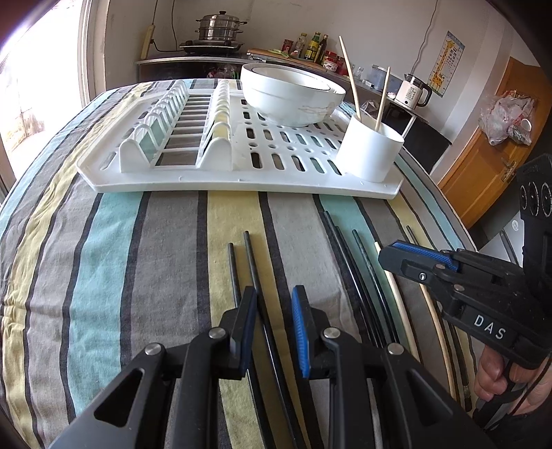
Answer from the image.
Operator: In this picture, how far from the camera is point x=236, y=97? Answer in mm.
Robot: Approximately 323 mm.
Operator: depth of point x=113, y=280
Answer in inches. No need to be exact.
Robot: Looks like 4 in.
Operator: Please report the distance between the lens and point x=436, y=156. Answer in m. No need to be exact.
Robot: Depth: 1.42 m.
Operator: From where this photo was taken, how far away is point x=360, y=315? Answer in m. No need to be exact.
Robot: Approximately 0.14 m.
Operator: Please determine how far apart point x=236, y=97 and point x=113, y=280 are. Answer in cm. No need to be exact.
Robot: It's about 36 cm.
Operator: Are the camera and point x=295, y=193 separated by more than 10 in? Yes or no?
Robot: No
